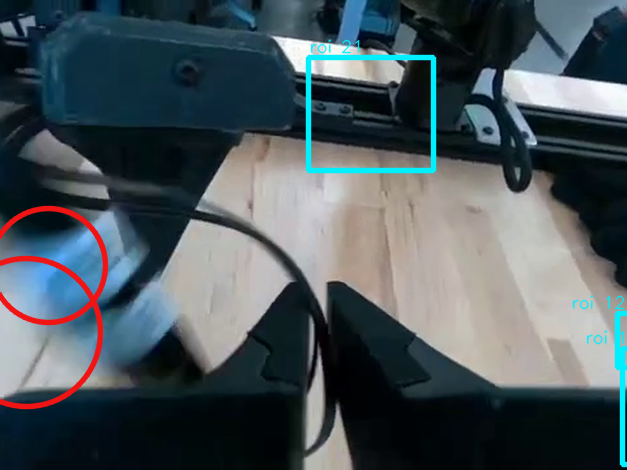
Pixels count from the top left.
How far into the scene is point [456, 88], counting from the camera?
about 31.7 cm
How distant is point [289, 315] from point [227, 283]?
about 16.1 cm
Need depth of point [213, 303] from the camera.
about 22.8 cm
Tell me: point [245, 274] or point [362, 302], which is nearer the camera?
point [362, 302]
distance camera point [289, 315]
about 8.4 cm
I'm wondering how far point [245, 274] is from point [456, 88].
about 20.8 cm
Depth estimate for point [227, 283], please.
about 23.8 cm
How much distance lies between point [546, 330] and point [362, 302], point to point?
about 20.7 cm
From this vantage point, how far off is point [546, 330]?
about 25.3 cm
